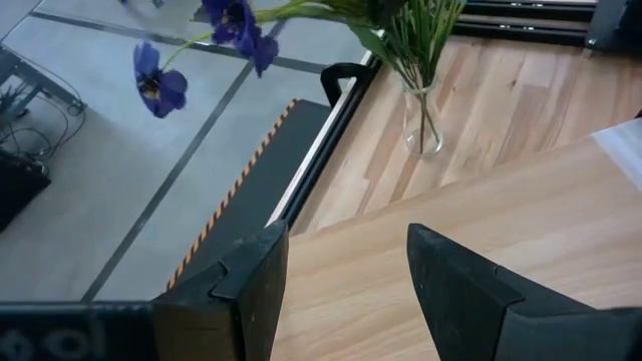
Which of pixel [334, 313] and pixel [248, 244] is the camera farther from?
pixel [334, 313]
Check the photo: how much farther is pixel [87, 58] than pixel [134, 215]? (in m) Digits only.
1.00
Range to pixel [258, 122]? (in m) Digits only.
1.88
Give me the depth of pixel [276, 76]. (in m) Digits only.
2.01
